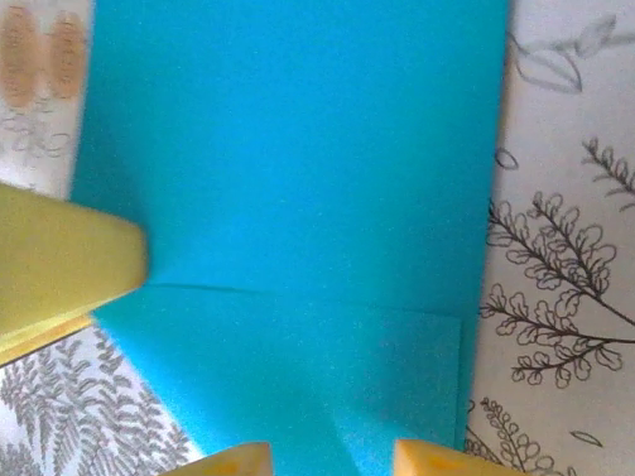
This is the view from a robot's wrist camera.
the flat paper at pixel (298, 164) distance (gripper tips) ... 0.06 m
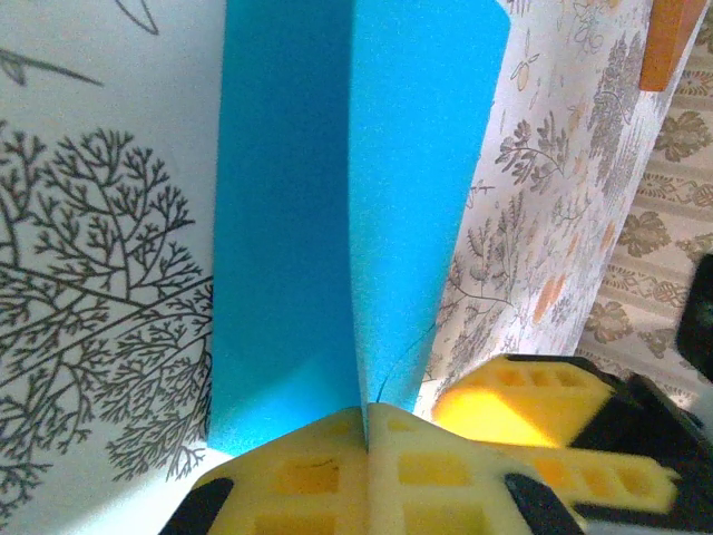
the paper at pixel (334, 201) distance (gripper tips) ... 0.05 m
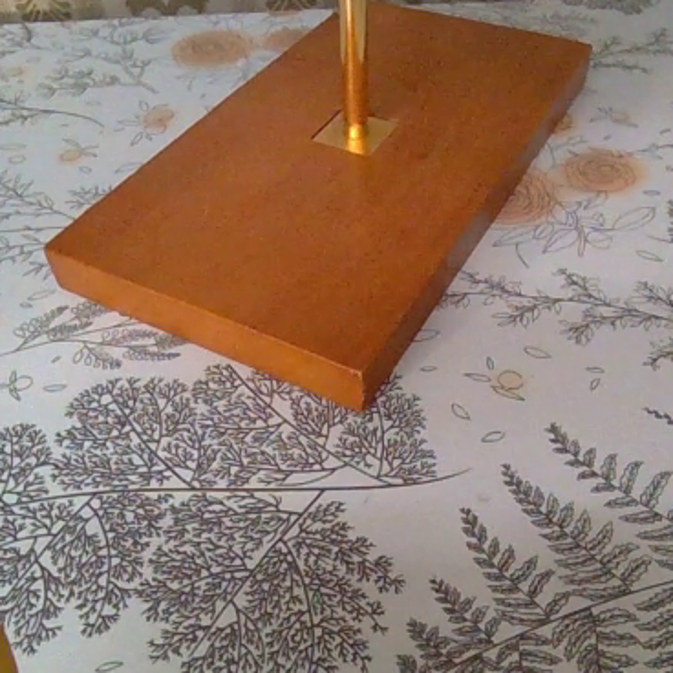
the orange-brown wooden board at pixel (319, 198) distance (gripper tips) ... 0.18 m
